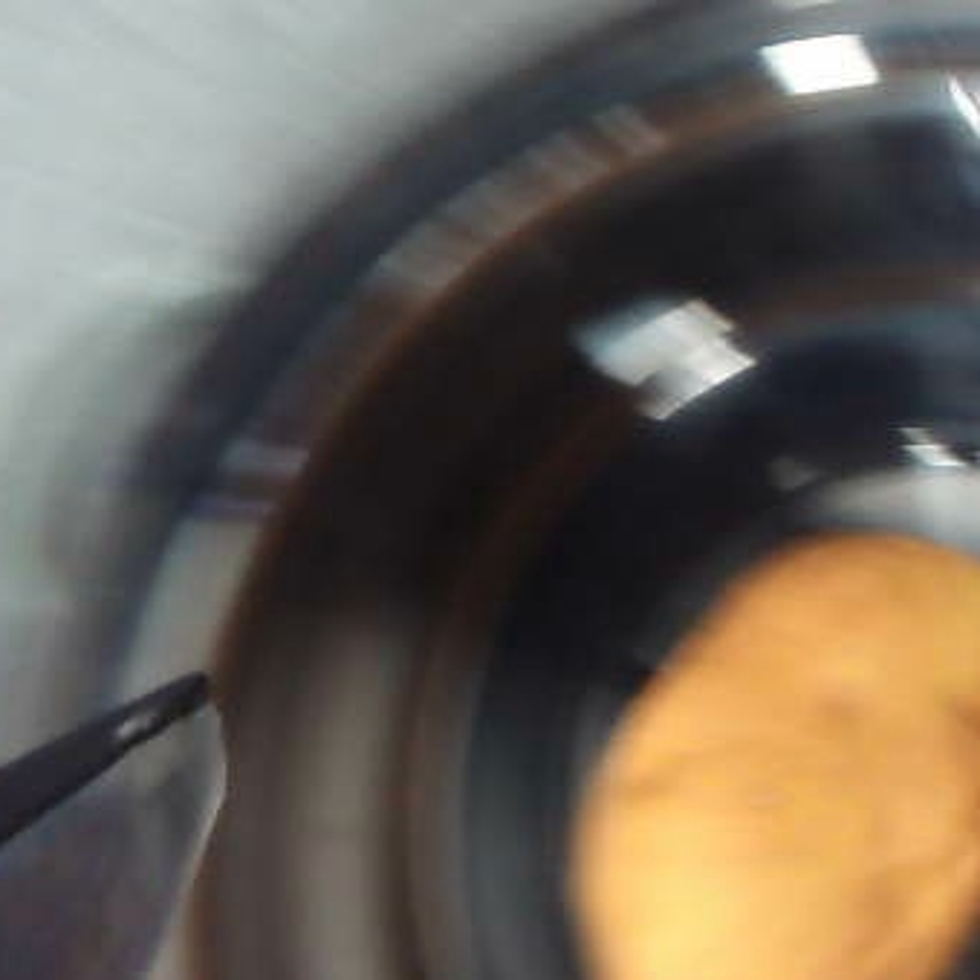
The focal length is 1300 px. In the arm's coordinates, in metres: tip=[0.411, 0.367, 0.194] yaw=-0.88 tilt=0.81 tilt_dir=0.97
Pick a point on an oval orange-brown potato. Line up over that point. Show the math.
Oval orange-brown potato: at (807, 793)
Going straight down, the gripper lands at: (783, 796)
Gap right in the image ≈ 0.003 m
Gap up in the image ≈ 0.001 m
Image right, in the arm's axes = (cos(yaw), sin(yaw)) = (cos(-0.88), sin(-0.88)) = (0.637, -0.771)
Image up, in the arm's axes = (-sin(yaw), cos(yaw)) = (0.771, 0.637)
Move = gap right · image right + gap up · image up = 0.003 · (0.637, -0.771) + 0.001 · (0.771, 0.637) = (0.003, -0.002) m
Target = tip + move = (0.411, 0.367) + (0.003, -0.002) = (0.414, 0.365) m
Distance to move = √(0.003² + (-0.002)²) = 0.004 m
Lined up to begin with (within 0.02 m)? 0.004 < 0.02, so yes
